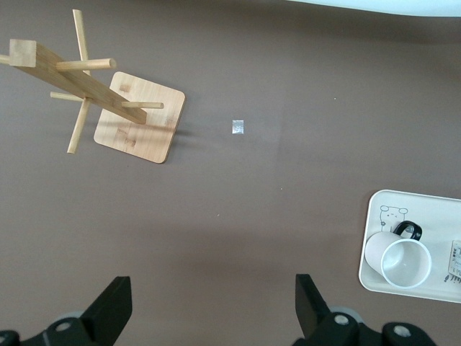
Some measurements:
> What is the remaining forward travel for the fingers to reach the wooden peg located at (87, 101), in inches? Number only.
9.0
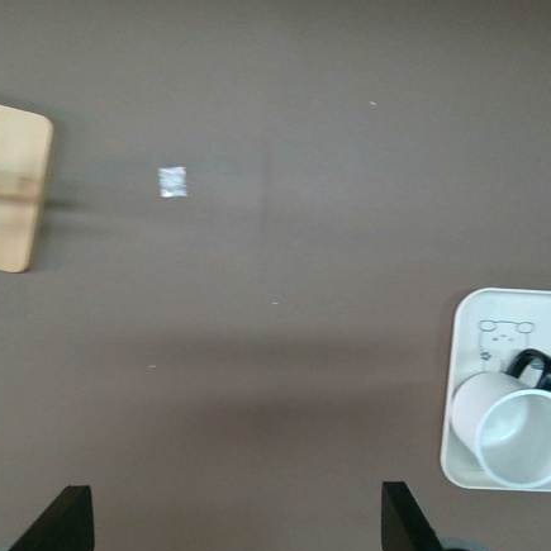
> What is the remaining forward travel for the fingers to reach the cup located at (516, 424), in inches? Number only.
13.6
